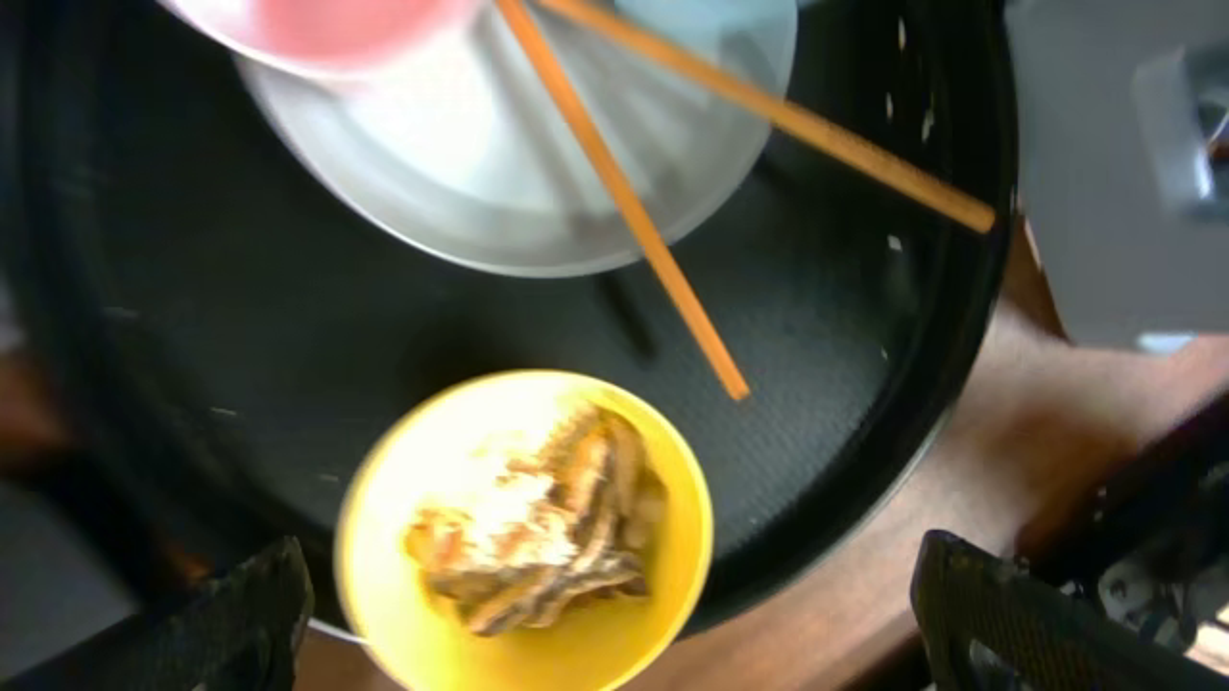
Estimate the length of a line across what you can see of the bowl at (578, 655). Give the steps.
Real size ≈ 12.3 cm
Opposite edges: (338, 530), (711, 530)
Apparent size = 711 − 338 = 373 px
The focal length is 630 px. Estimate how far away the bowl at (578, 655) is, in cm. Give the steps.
Distance from the camera = focal length × real size / apparent size = 630 × 12.3 / 373 = 20.8 cm
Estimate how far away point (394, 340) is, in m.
0.230
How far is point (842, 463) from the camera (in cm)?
28.1
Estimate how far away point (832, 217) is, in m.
0.263
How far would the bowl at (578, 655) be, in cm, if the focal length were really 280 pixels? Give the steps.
Distance from the camera = focal length × real size / apparent size = 280 × 12.3 / 373 = 9.2 cm
